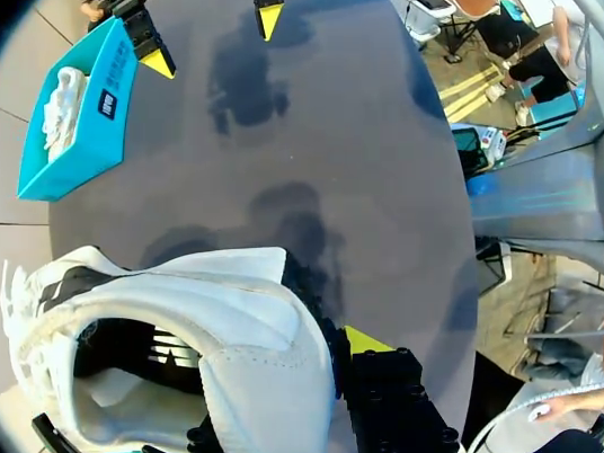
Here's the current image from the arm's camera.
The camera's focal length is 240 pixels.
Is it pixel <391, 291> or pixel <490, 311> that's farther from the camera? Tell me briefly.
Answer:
pixel <490, 311>
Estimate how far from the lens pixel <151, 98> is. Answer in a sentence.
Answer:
The camera is 36.6 cm from pixel <151, 98>.
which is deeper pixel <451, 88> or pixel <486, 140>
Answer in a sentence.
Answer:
Pixel <451, 88> lies farther out.
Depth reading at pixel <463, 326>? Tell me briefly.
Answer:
36.3 cm, roughly.
